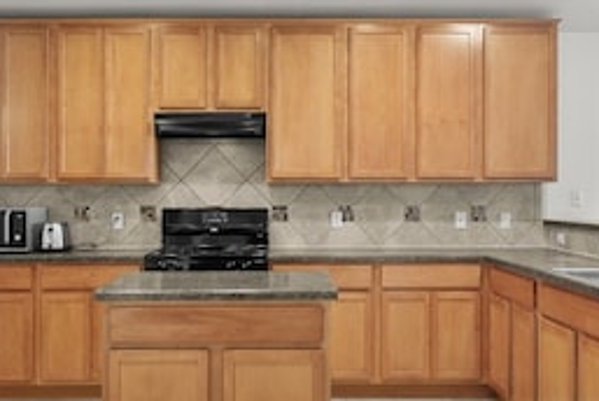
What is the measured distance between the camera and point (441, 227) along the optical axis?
17.4 ft

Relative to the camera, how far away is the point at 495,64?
4.94 meters

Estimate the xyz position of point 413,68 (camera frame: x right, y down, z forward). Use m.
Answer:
(0.82, -0.94, 4.93)

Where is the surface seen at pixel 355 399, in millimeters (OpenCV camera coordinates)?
(379, 1340, 4667)

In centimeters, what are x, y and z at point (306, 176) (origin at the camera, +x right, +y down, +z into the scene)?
(5, -18, 495)

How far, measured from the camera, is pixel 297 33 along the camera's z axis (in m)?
4.92

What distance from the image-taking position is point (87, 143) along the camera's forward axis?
4.97 meters

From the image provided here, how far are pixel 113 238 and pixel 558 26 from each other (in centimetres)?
366

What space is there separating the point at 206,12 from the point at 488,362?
3150mm

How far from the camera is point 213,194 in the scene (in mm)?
5304

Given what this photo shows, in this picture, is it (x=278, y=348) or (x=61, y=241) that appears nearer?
(x=278, y=348)

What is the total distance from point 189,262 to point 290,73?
1514 mm

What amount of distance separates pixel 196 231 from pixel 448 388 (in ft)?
6.95

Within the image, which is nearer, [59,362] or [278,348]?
[278,348]

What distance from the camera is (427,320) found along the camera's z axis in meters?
4.65

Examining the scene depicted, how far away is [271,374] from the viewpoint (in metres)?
2.84

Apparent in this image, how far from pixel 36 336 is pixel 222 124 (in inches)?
74.7

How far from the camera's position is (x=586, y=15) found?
16.8 feet

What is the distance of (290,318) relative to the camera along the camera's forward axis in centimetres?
284

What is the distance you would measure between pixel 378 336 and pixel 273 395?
1.92 m
